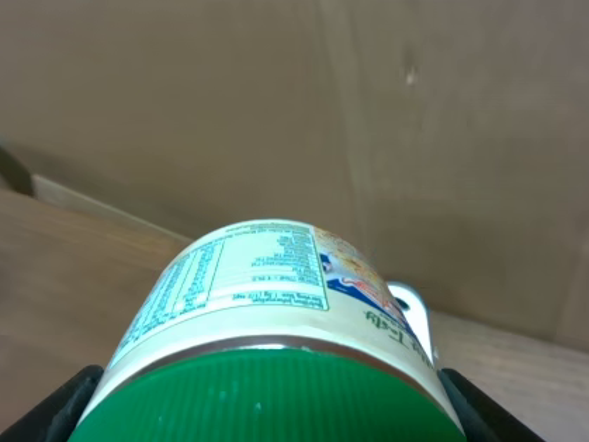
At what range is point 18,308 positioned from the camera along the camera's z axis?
51.0 cm

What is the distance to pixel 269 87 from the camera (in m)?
0.30

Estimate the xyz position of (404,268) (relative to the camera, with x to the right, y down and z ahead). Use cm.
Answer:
(9.0, 3.9, 37.8)

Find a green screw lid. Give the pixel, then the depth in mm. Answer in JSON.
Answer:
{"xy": [267, 418], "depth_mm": 55}

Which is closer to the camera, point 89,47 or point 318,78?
point 318,78

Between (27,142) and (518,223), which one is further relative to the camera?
(27,142)

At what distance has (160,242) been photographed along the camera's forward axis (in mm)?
528

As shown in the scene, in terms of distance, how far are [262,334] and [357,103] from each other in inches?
8.80

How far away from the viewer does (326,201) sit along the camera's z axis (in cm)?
36.4

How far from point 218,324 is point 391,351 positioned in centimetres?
2.8

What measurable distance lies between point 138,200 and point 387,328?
1.763 ft

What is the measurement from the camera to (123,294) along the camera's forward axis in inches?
19.18

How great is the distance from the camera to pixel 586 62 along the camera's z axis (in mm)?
196

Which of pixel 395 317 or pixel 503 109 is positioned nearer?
pixel 395 317

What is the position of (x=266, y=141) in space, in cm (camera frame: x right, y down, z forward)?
(-2.1, -6.0, 34.4)

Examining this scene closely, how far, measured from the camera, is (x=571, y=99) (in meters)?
0.21

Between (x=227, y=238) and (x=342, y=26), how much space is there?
6.88 inches

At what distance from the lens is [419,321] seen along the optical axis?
297 millimetres
